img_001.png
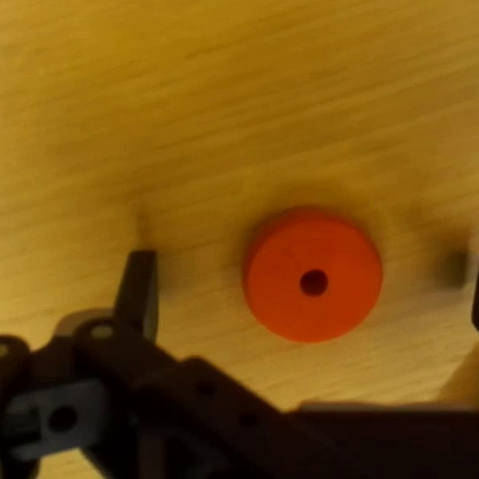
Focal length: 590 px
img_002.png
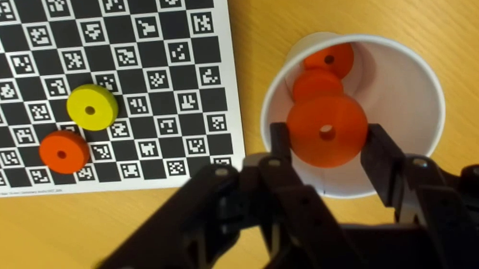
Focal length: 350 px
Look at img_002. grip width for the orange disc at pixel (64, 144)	3.7cm.
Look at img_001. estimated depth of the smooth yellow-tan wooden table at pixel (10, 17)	14.3cm.
